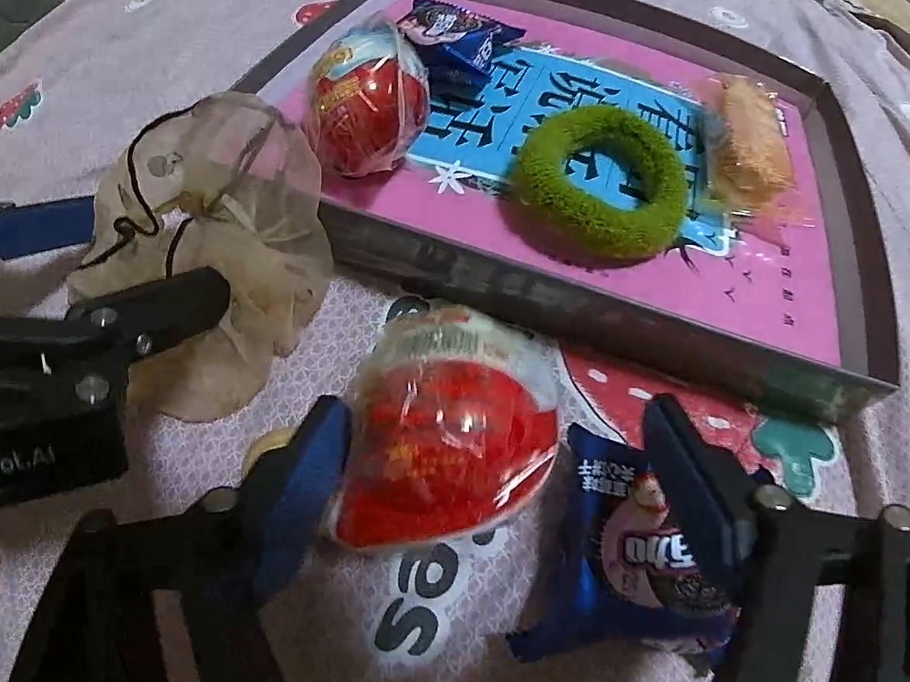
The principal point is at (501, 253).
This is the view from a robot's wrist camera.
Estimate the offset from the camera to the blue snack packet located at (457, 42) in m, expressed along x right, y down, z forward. (-0.020, -0.116, 0.218)
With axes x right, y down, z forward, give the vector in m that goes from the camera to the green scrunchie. (0.039, -0.015, 0.166)
